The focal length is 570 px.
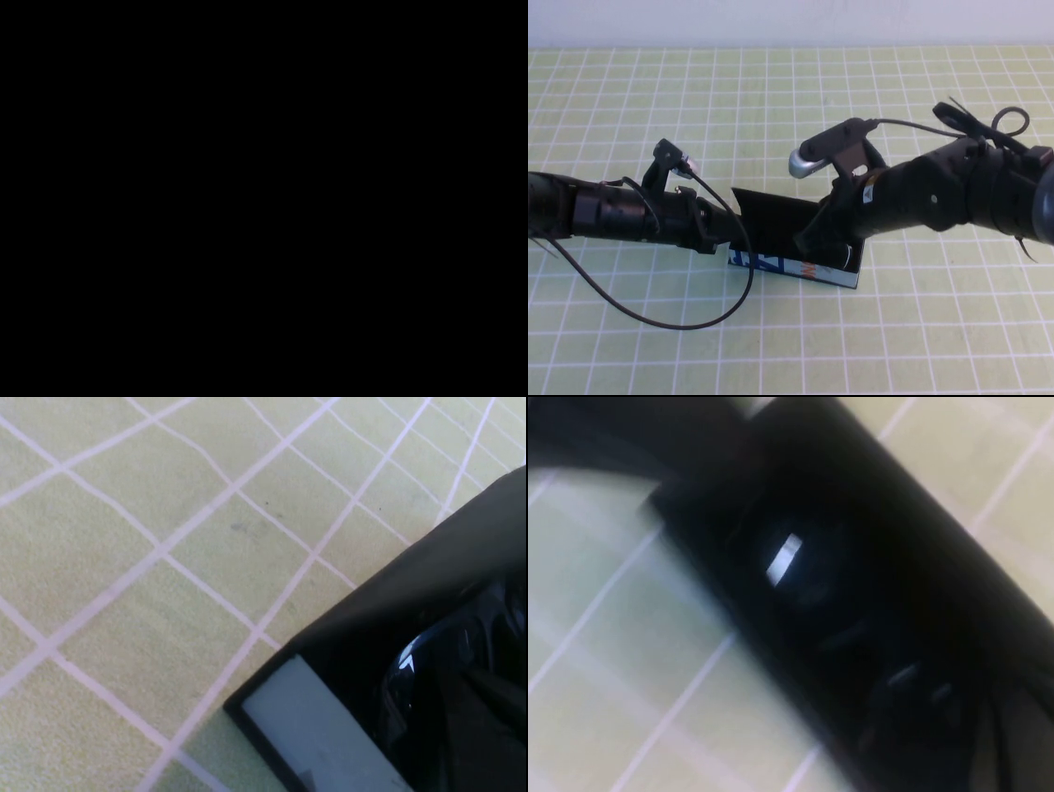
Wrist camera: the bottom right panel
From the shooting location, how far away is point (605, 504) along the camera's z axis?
8.88 inches

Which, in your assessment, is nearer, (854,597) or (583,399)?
(583,399)

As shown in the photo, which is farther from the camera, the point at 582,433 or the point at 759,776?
the point at 759,776

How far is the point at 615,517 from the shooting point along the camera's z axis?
224mm

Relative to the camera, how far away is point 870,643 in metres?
0.198

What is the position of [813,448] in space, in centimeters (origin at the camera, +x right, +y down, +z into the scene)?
(0.9, -5.5, 21.7)

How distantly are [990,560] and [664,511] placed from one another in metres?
0.123

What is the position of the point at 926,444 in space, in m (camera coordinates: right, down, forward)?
(0.051, -0.057, 0.216)

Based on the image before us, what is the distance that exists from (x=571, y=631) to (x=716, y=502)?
0.073 m

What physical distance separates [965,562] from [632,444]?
0.119 metres

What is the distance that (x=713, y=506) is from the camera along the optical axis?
0.212 m

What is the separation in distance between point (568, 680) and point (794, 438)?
0.403 feet

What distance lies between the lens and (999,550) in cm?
20.5

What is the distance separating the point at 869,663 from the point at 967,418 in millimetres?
100

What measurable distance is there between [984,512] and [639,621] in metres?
0.133

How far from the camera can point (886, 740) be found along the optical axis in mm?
191

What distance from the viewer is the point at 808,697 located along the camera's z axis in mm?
199

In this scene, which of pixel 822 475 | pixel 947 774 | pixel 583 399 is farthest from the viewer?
pixel 822 475

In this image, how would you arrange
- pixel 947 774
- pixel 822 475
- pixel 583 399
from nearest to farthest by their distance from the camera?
pixel 583 399, pixel 947 774, pixel 822 475

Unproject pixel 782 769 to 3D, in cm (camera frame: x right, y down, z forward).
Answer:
(-0.3, 6.0, 19.7)

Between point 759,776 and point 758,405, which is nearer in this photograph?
point 759,776

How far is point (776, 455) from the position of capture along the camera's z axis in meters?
0.217

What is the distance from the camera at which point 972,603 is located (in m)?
0.199
